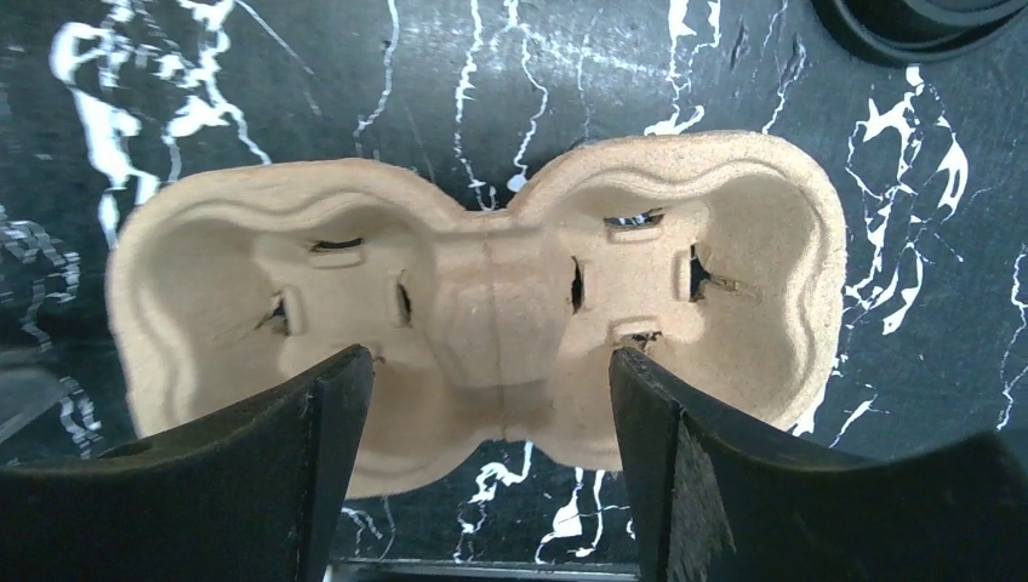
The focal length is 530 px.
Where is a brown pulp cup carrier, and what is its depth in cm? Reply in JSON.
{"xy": [284, 261], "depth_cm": 17.5}
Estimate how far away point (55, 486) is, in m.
0.046
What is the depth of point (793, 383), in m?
0.161
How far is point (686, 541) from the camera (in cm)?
8.8
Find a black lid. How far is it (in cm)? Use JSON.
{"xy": [894, 30], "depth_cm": 17.4}
